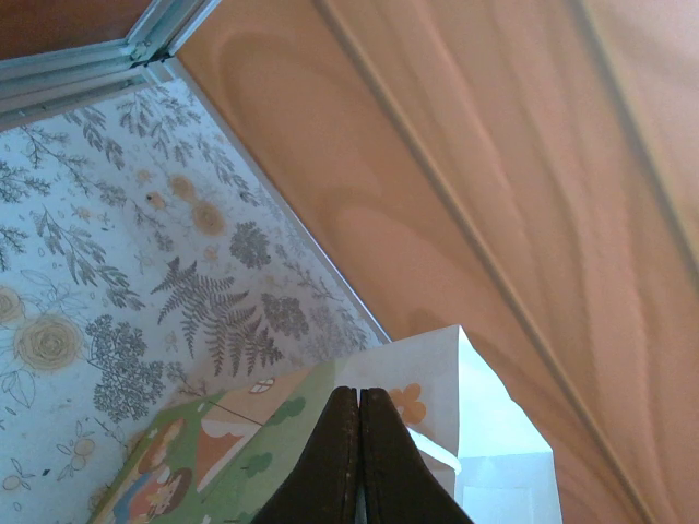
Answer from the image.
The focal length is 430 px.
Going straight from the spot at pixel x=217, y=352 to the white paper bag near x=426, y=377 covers 0.271 meters.
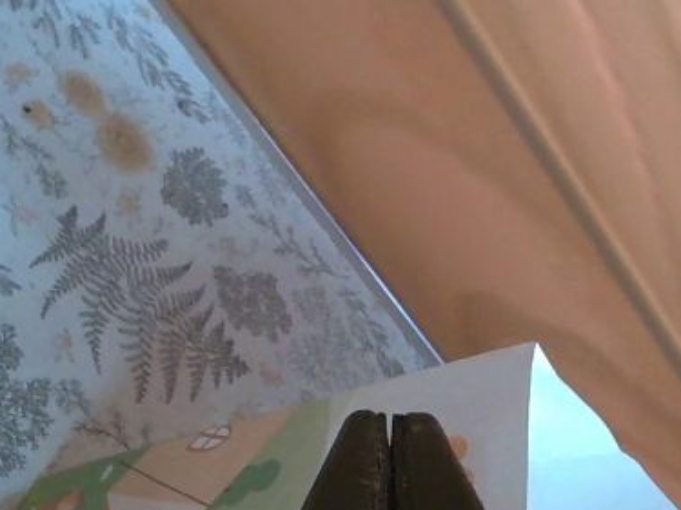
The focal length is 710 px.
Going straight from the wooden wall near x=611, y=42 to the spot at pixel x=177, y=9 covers 0.340 meters.
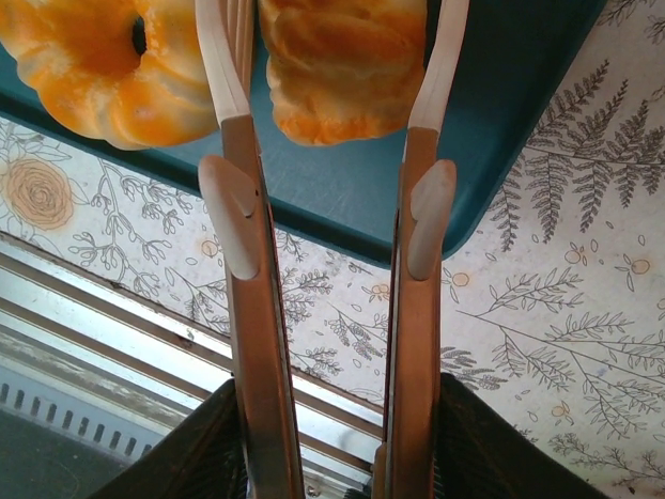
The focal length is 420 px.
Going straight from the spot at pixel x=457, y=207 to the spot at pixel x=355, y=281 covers 0.064 meters.
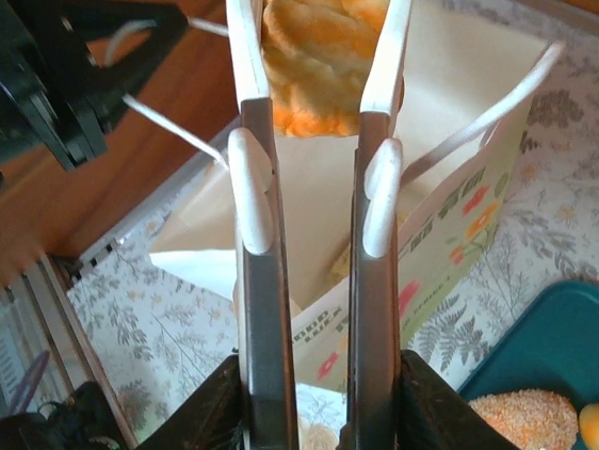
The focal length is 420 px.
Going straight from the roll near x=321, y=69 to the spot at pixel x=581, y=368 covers 0.359 meters.
